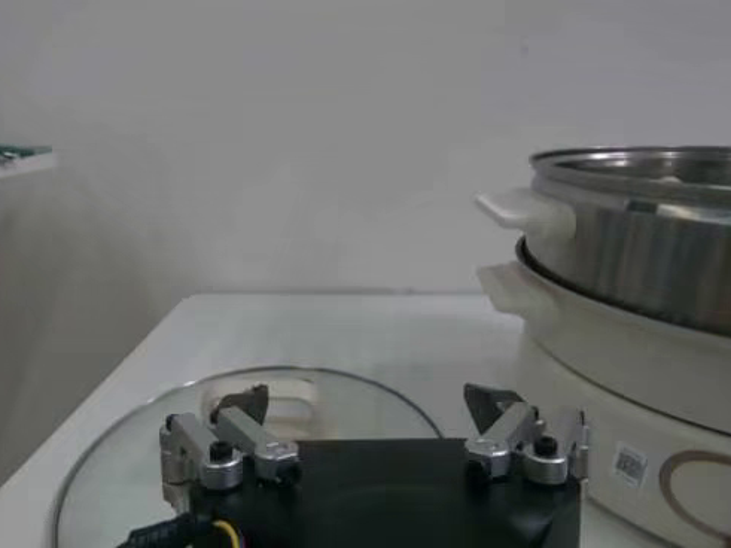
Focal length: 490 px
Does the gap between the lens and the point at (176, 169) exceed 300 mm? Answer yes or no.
yes
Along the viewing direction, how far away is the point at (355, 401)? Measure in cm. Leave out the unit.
44.6
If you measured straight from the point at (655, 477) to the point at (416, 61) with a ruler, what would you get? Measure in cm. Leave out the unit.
51.3
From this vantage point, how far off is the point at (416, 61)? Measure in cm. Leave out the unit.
61.5
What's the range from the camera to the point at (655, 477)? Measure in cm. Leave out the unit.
29.2
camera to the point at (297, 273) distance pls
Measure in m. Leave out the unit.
0.703
